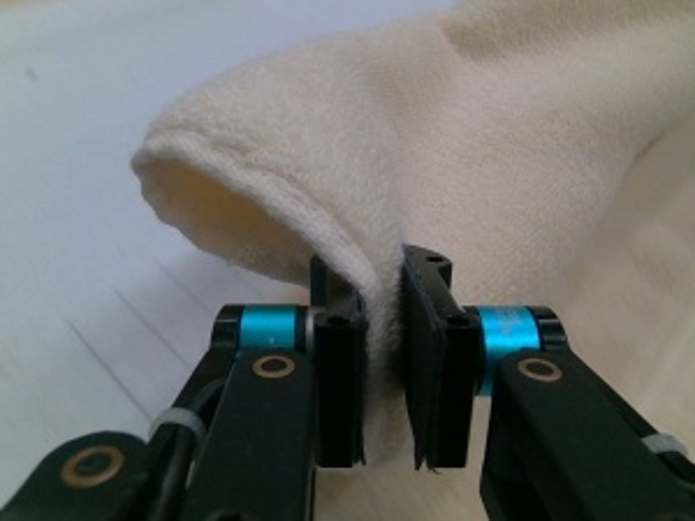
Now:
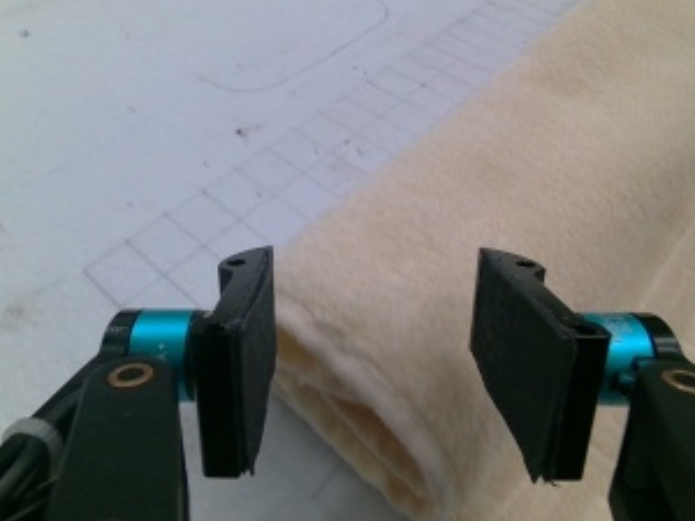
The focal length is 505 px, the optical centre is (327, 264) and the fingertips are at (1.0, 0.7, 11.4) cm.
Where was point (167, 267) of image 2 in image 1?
[154, 318]
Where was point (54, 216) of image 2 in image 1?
[40, 260]
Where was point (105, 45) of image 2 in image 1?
[111, 90]
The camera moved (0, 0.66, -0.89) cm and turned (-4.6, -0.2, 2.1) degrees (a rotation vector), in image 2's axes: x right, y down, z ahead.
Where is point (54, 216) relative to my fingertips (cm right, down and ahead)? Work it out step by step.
In image 1: (40, 260)
Lens distortion: small
With the camera's turn undone = (40, 260) rotated by (4.6, 0.2, -2.1) degrees = (41, 230)
Shift in y = 230 - 216 = 14 px
Pixels from centre = 230 - 264 = -34 px
Depth = (focal length * move down - pixels from centre * move ahead) / shift = (505 * 0.66 - (-34) * (-0.89)) / 14 = (333.3 - 30.26) / 14 = 303.04 / 14 = 21.6 cm
Right of the camera = (x - centre x) * depth / focal length = (54 - 327) * 21.6 / 505 = -11.7 cm
Down from the camera = (y - centre y) * depth / focal length = (216 - 264) * 21.6 / 505 = -2.1 cm
Offset = (right, down, depth) - fingertips = (-11.7, -2.1, 21.6) - (1.0, 0.7, 11.4) = (-12.7, -2.8, 10.2) cm
Would the fingertips close on that exact spot? no
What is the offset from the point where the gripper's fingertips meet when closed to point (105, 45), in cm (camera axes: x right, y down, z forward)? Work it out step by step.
In image 1: (111, 90)
Lens distortion: small
With the camera's turn undone = (111, 90) rotated by (4.6, 0.2, -2.1) degrees = (99, 52)
Shift in y = 52 - 45 = 7 px, too small to triangulate
Depth ~ 28.6 cm
Right of the camera ~ -12.7 cm
Down from the camera ~ -12.5 cm
Offset = (right, down, depth) - fingertips = (-12.7, -12.5, 28.6) - (1.0, 0.7, 11.4) = (-13.7, -13.2, 17.2) cm
Would the fingertips close on that exact spot? no
